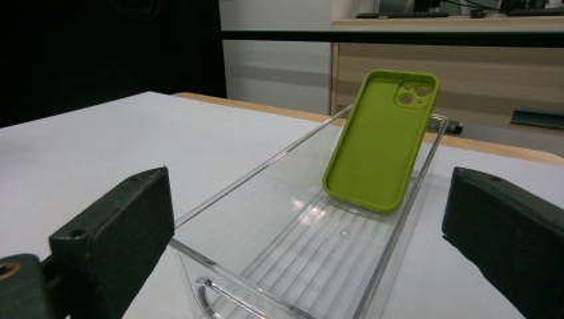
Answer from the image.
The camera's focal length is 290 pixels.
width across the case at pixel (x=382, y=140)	7.4cm
